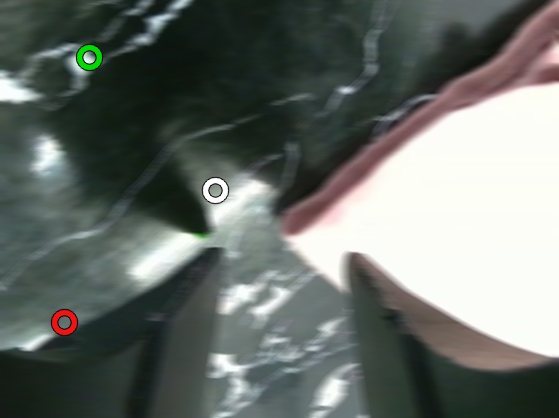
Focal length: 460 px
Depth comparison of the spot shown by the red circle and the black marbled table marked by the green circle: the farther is the spot shown by the red circle.
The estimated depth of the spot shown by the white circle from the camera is 14.7 centimeters.
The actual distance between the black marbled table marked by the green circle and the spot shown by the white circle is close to 5.3 centimeters.
